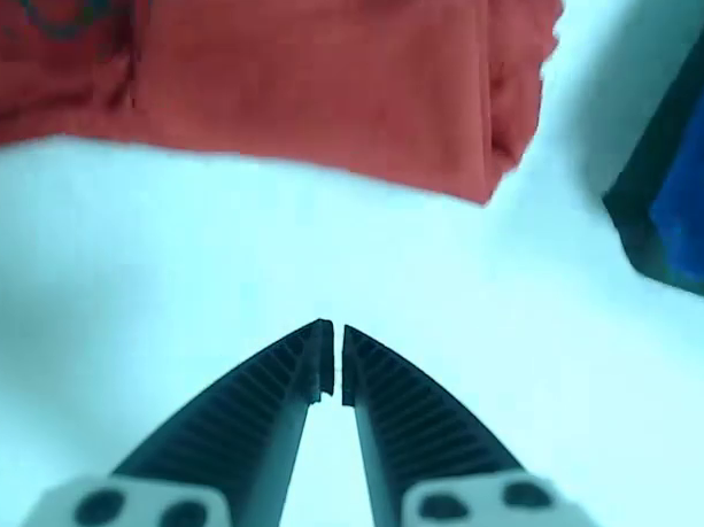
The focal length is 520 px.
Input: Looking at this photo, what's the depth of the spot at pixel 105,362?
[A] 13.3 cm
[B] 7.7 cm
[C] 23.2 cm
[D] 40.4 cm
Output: C
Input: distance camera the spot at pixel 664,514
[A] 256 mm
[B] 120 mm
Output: A
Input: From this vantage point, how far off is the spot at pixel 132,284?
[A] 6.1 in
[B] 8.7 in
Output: B
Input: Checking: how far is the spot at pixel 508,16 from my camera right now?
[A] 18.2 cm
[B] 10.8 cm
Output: A
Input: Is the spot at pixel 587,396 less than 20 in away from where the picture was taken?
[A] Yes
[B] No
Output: A
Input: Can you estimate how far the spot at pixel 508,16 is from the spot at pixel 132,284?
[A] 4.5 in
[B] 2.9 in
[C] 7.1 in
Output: C
